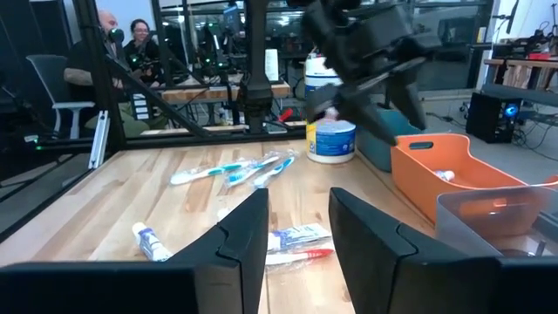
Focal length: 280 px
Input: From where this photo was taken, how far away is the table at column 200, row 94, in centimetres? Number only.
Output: 188.3
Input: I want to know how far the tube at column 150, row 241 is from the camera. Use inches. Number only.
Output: 13.6
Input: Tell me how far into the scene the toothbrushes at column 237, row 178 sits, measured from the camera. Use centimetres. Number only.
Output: 54.7
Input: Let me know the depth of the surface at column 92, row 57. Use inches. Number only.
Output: 25.5
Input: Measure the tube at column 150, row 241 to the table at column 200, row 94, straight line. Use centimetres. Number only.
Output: 166.4
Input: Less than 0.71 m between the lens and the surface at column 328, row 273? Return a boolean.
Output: true
